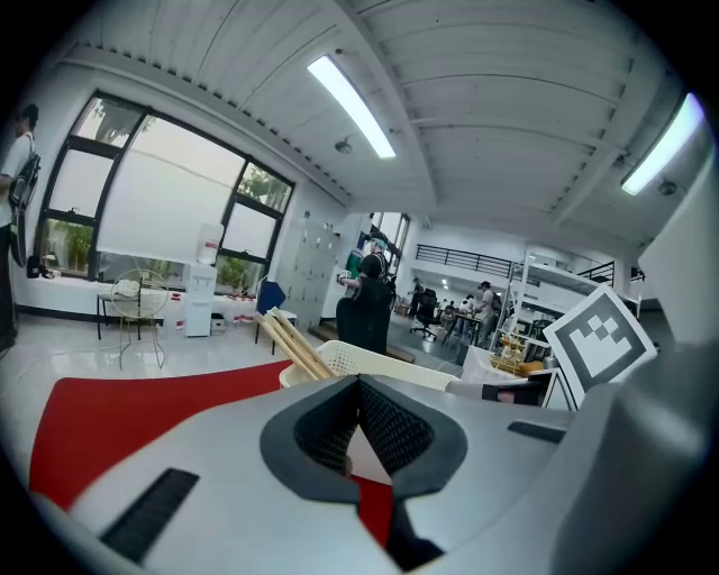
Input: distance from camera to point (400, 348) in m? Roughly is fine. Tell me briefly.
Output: That's 2.8 m.
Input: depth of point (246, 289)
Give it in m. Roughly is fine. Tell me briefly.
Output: Its depth is about 2.5 m.
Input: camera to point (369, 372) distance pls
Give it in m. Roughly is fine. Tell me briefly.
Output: Close to 0.4 m.
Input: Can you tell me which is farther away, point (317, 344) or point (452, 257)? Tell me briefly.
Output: Point (452, 257) is the more distant one.
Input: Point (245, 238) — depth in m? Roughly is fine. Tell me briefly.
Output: Point (245, 238) sits about 2.4 m away.
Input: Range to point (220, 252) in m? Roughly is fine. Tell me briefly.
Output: I'd say 2.1 m.
